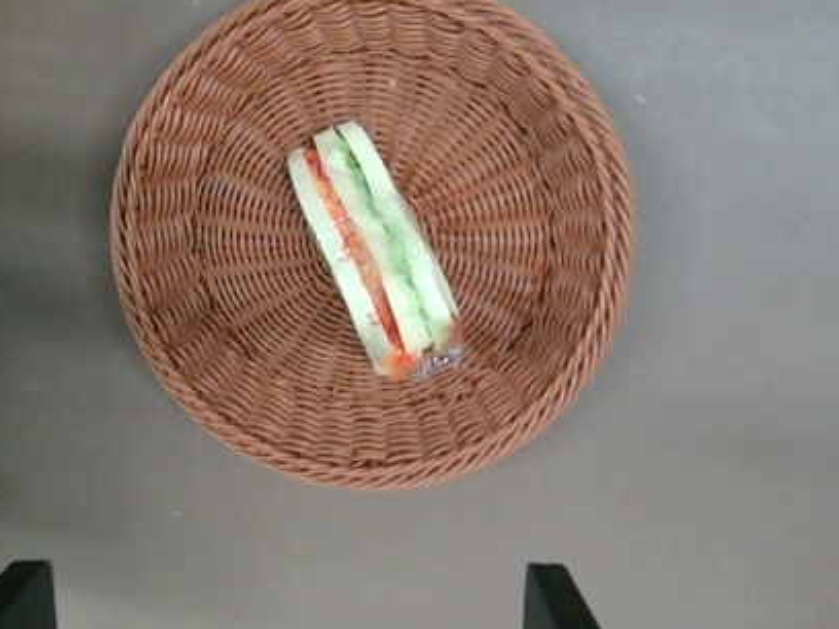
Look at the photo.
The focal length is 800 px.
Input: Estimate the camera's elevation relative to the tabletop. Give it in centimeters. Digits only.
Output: 49.3
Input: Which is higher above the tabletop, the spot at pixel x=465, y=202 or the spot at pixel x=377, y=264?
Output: spot at pixel x=377, y=264
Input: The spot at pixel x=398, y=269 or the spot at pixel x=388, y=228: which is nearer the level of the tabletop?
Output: spot at pixel x=388, y=228
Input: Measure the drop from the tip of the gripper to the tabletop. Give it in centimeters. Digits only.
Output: 35.2
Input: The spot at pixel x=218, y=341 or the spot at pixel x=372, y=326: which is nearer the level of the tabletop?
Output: spot at pixel x=218, y=341
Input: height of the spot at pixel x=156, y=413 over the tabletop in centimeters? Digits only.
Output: 0.0
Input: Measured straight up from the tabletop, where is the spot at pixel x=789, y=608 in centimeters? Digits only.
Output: 0.0
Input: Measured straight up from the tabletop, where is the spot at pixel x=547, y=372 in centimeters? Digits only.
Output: 4.5
